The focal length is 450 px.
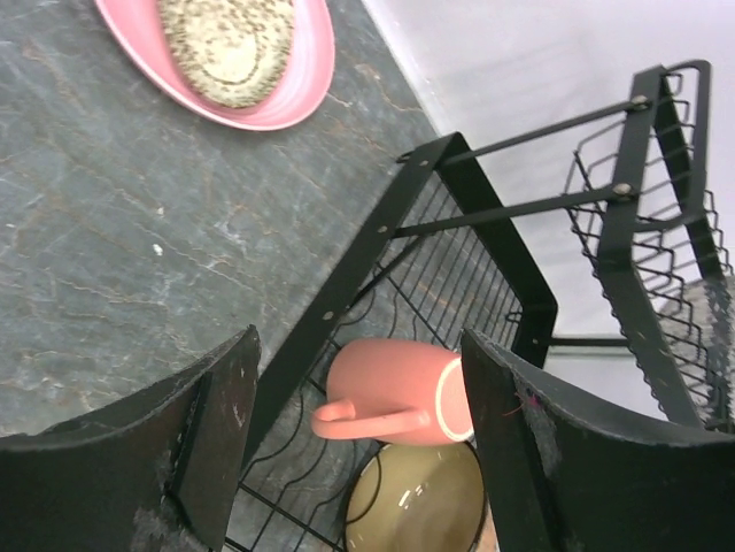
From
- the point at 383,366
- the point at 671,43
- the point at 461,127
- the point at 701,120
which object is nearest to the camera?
the point at 701,120

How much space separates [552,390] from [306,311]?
0.278 meters

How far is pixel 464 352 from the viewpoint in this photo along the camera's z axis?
0.144m

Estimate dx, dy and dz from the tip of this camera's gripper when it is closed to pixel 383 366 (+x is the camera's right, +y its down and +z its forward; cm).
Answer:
(1.5, 4.6, 18.7)

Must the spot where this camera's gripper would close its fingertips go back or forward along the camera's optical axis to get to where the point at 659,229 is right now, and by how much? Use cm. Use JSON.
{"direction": "forward", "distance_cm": 7.1}

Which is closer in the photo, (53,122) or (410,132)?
(53,122)

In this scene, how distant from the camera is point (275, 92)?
0.380 metres

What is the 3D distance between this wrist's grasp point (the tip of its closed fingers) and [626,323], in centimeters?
18.0

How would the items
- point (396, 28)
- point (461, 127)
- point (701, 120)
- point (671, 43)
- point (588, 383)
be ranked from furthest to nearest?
1. point (588, 383)
2. point (461, 127)
3. point (396, 28)
4. point (671, 43)
5. point (701, 120)

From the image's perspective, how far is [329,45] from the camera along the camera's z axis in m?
0.404

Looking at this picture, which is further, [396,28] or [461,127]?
[461,127]

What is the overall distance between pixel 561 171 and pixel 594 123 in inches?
2.77

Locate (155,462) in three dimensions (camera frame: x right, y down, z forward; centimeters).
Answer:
(-3.5, 3.1, 7.4)

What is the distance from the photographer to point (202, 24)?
33.9cm

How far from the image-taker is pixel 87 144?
285mm

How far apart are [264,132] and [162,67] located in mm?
91

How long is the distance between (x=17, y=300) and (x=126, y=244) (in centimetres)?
6.8

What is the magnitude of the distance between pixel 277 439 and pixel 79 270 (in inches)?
7.28

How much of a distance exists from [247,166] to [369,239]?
116 millimetres

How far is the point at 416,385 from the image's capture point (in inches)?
12.10

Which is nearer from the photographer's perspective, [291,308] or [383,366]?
[383,366]

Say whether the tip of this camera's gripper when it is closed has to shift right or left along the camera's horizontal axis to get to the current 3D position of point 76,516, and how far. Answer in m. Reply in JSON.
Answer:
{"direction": "left", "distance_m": 0.035}

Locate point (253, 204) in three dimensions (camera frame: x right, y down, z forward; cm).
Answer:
(-9.1, -5.9, 36.4)

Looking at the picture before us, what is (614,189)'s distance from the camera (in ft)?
0.822

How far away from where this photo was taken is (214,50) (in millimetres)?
344

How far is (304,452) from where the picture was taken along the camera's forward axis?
1.196 feet

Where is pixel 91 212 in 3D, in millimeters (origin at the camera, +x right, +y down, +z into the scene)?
(-174, -41, 283)
